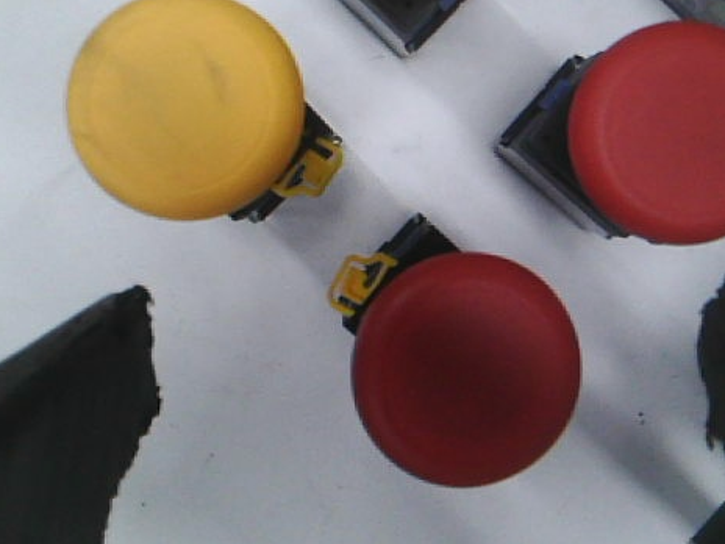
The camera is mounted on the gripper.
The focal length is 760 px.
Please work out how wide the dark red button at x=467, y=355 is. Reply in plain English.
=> I'd estimate 0.037 metres.
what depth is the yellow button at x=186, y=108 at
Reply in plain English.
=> The depth is 0.125 metres.
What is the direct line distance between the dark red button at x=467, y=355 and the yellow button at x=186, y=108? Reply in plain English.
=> About 0.061 metres apart.
